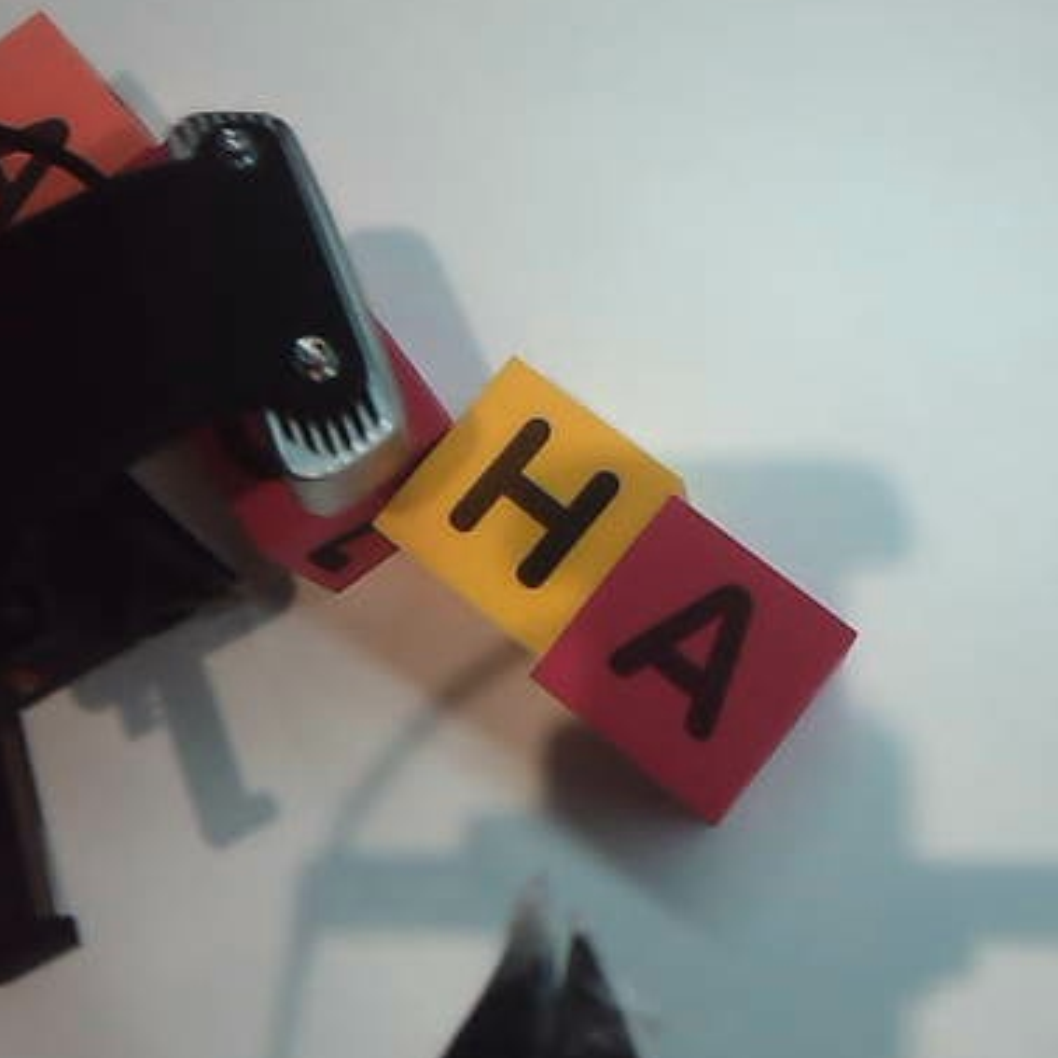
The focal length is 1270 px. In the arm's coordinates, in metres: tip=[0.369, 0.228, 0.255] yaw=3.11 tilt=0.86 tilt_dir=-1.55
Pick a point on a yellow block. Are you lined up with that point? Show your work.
Yellow block: at (527, 541)
Where the gripper would land, going straight down: (701, 906)
Error right in the picture ≈ -0.037 m
Error up in the picture ≈ 0.076 m
Picture right, in the arm's axes = (cos(yaw), sin(yaw)) = (cos(3.11), sin(3.11)) = (-1.000, 0.032)
Picture up, in the arm's axes = (-sin(yaw), cos(yaw)) = (-0.032, -1.000)
Move = error right · picture right + error up · picture up = -0.037 · (-1.000, 0.032) + 0.076 · (-0.032, -1.000) = (0.035, -0.077) m
Target = tip + move = (0.369, 0.228) + (0.035, -0.077) = (0.404, 0.151) m
Distance to move = √(0.035² + (-0.077)²) = 0.085 m
Lined up (within 0.02 m)? 0.085 ≥ 0.02, so no
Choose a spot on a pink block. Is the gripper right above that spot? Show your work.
Pink block: at (695, 656)
Where the gripper would land, going straight down: (701, 906)
Error right in the picture ≈ 0.000 m
Error up in the picture ≈ 0.051 m
Picture right, in the arm's axes = (cos(yaw), sin(yaw)) = (cos(3.11), sin(3.11)) = (-1.000, 0.032)
Picture up, in the arm's axes = (-sin(yaw), cos(yaw)) = (-0.032, -1.000)
Move = error right · picture right + error up · picture up = 0.000 · (-1.000, 0.032) + 0.051 · (-0.032, -1.000) = (-0.002, -0.051) m
Target = tip + move = (0.369, 0.228) + (-0.002, -0.051) = (0.367, 0.177) m
Distance to move = √((-0.002)² + (-0.051)²) = 0.051 m
Lined up (within 0.02 m)? 0.051 ≥ 0.02, so no
